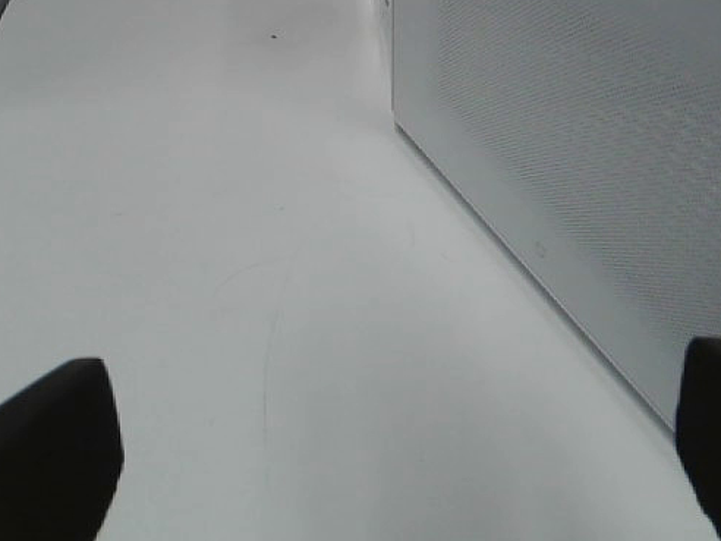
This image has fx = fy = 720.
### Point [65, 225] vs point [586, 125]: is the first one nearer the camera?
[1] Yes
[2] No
[2] No

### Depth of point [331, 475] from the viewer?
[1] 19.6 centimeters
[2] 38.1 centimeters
[2] 38.1 centimeters

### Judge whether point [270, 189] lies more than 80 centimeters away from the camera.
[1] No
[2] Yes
[1] No

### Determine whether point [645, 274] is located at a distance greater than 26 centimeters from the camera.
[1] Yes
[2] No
[1] Yes

